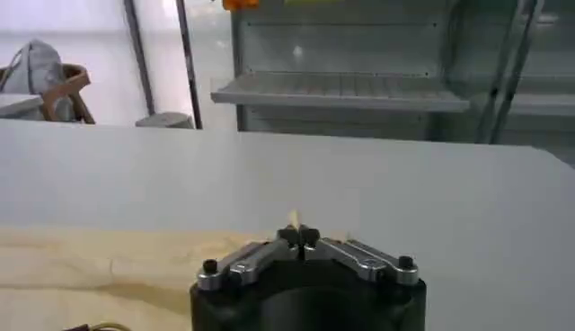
point (383, 160) camera distance (mm): 454
point (236, 94) camera distance (mm): 1089
point (367, 130) camera distance (mm): 1412
point (410, 131) camera distance (mm): 1377
point (125, 186) camera distance (mm): 393
point (545, 54) camera distance (mm): 1159
point (124, 230) camera distance (mm): 309
